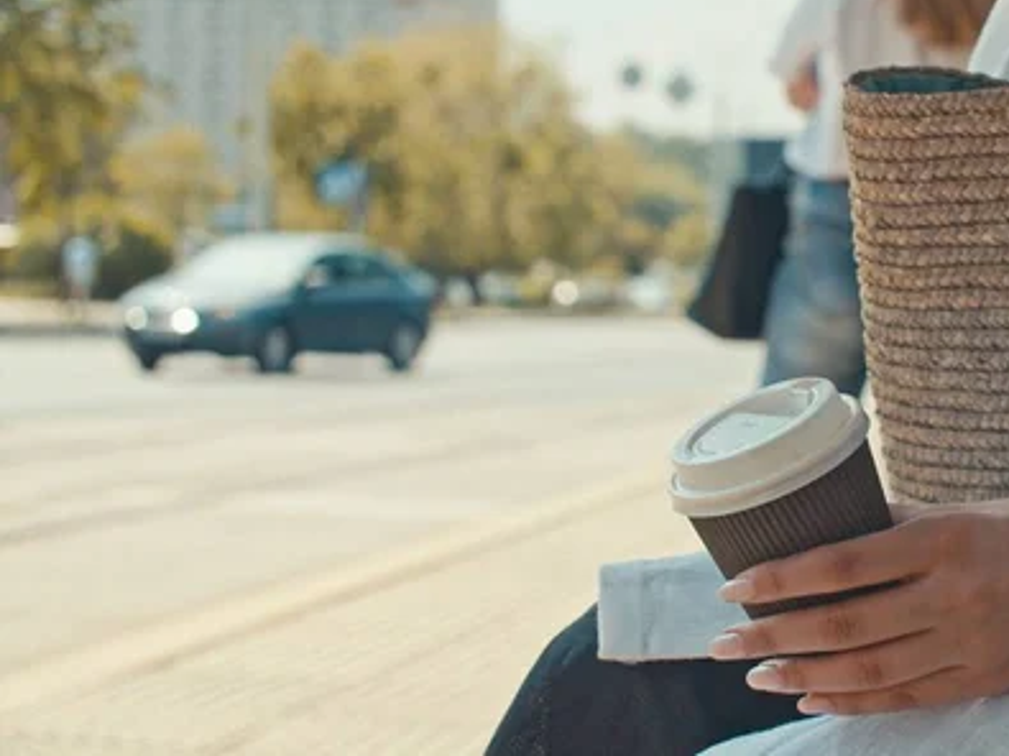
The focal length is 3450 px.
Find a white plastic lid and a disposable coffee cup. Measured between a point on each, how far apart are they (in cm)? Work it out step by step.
White plastic lid: at (765, 448), depth ≈ 156.2 cm
Disposable coffee cup: at (780, 478), depth ≈ 156.4 cm
Gap across the image ≈ 1.6 cm
Depth gap = 156.4 - 156.2 = 0.2 cm
Straight-line distance = sqrt(gap across the image^2 + depth gap^2) = sqrt(1.6^2 + 0.2^2) = 1.6 cm
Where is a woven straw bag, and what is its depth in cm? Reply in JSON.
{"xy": [989, 269], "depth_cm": 181.7}
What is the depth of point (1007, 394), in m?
1.842
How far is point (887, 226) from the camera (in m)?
1.814
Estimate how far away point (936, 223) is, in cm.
179.9
